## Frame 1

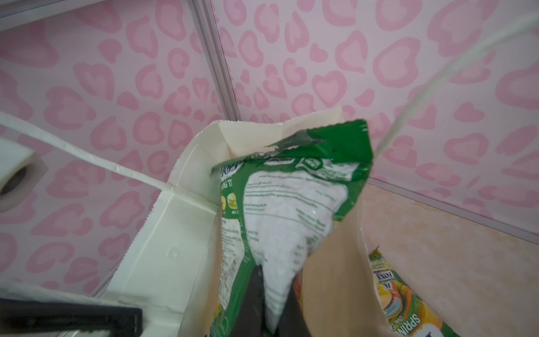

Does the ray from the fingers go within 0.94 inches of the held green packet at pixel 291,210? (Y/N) N
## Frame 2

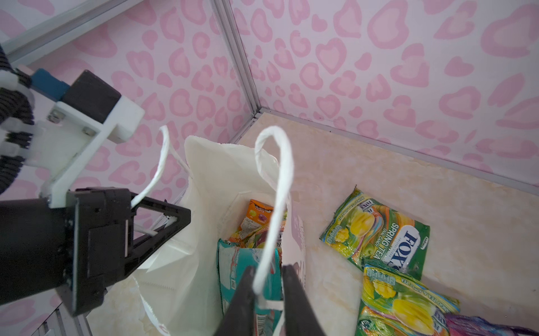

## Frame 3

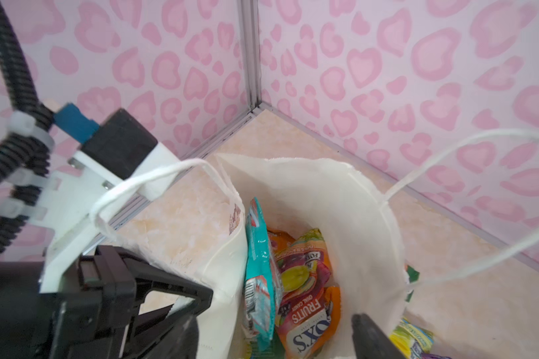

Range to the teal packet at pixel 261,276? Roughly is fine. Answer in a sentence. The teal packet at pixel 261,276 lies at roughly 9 inches from the camera.
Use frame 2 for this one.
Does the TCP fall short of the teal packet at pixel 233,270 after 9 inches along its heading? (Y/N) N
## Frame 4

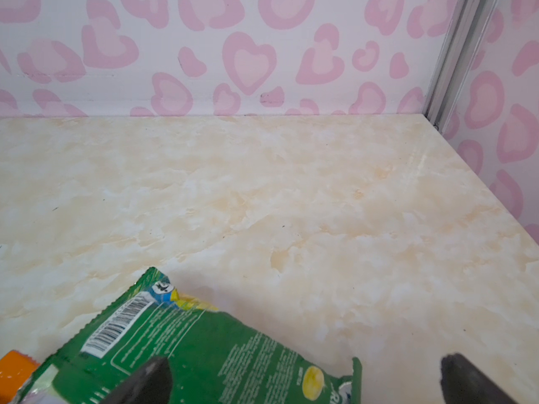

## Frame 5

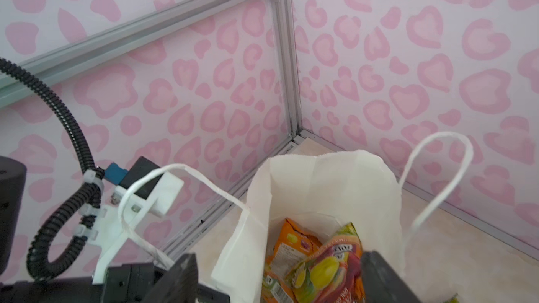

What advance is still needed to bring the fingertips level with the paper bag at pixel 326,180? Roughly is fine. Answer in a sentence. The gripper's remaining advance to be level with the paper bag at pixel 326,180 is 8 inches.
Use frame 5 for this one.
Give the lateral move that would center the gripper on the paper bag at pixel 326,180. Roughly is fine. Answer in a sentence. The TCP must translate sideways to align with the paper bag at pixel 326,180, by 3 inches to the right.
